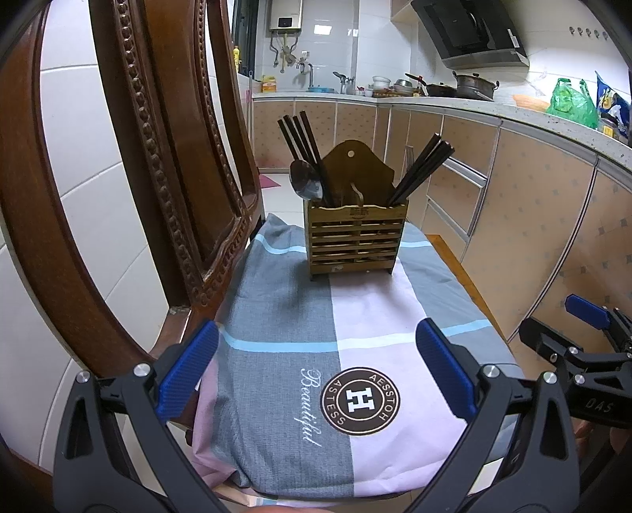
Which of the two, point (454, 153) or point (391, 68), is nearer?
point (454, 153)

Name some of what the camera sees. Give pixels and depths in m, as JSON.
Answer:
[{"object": "metal spoon", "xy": [304, 180], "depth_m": 0.272}, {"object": "slatted wooden utensil holder", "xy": [356, 241], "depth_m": 0.348}]

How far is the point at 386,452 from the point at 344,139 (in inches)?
90.29

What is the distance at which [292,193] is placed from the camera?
6.026 ft

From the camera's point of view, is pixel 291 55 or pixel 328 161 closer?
pixel 328 161

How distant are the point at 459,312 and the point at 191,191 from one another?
376mm

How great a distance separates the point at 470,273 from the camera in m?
0.80

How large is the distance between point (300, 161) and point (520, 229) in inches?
26.69

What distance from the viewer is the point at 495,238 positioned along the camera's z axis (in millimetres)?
652

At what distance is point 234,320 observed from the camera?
301 millimetres

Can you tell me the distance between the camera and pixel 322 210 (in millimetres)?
309

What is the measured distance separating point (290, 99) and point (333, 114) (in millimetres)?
410

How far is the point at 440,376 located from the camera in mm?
73

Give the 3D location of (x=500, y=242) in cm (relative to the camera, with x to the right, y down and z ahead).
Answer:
(60.2, -2.4, 62.7)

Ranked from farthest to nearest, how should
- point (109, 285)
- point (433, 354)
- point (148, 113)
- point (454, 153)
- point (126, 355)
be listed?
point (454, 153)
point (109, 285)
point (148, 113)
point (126, 355)
point (433, 354)

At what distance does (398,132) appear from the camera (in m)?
1.48

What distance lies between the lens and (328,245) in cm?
34.9

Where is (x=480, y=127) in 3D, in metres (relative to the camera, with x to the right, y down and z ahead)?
(0.606, -0.453, 0.657)
